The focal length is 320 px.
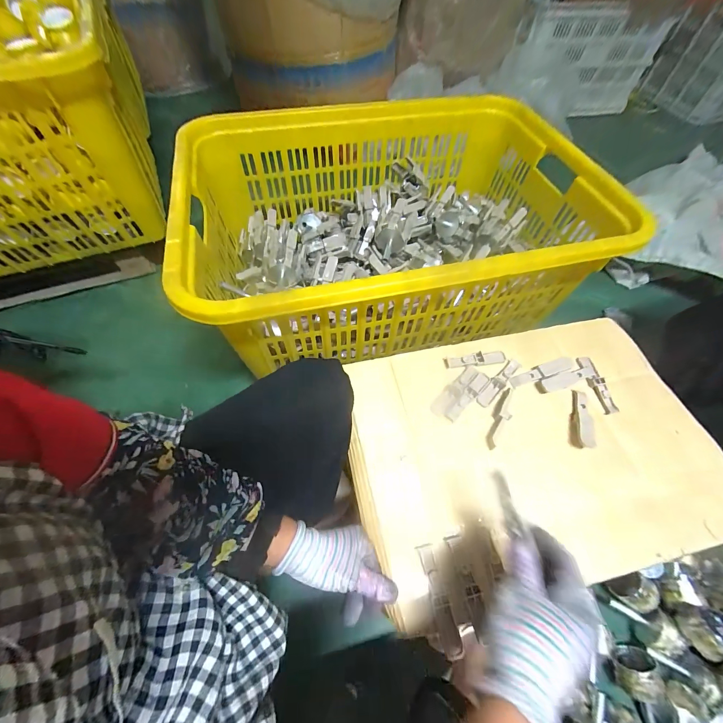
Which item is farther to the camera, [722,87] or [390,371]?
[722,87]

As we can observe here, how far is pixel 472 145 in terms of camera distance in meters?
0.875

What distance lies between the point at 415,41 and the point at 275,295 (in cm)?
144.5

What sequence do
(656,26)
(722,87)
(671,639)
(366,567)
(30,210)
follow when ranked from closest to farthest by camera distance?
(366,567) < (671,639) < (30,210) < (656,26) < (722,87)

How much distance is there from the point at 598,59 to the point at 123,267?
81.41 inches

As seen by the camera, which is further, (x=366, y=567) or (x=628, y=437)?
(x=628, y=437)

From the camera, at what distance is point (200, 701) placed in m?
0.267

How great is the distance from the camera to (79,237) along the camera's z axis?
2.457 ft

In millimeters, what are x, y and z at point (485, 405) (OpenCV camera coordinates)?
(185, 66, 472)

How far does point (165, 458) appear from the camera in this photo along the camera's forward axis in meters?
0.296

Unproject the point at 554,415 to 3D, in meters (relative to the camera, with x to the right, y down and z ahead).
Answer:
(0.283, 0.079, 0.465)

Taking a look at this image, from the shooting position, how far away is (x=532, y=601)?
247 mm

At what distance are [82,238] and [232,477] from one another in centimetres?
79.2

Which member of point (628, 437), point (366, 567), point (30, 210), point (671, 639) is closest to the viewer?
point (366, 567)

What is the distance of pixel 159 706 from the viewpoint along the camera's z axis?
0.237 meters

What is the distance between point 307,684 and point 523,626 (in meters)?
0.483

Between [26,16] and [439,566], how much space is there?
1.121 m

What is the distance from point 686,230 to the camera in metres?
1.017

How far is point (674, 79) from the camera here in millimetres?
1599

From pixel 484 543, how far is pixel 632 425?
0.294 m

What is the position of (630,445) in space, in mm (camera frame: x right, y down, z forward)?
(383, 119, 450)

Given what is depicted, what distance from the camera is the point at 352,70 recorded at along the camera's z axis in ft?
3.601

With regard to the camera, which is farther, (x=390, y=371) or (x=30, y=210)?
(x=30, y=210)
